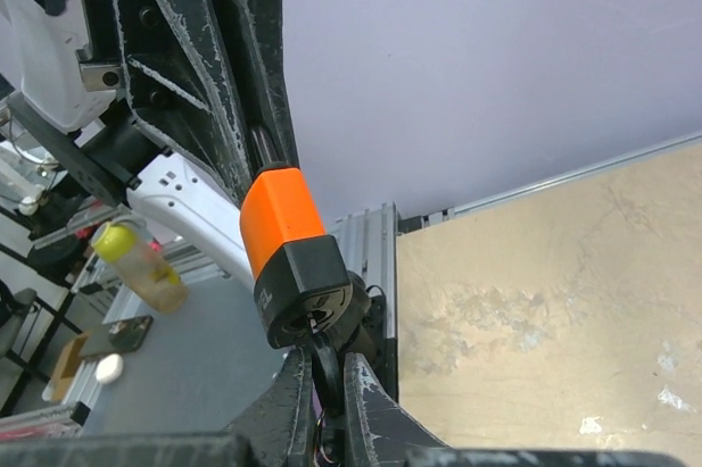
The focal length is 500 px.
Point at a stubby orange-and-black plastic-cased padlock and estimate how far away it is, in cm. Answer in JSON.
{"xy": [304, 289], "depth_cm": 12.7}
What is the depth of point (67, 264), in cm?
188.7
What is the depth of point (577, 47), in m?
0.594
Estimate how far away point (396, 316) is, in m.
0.627
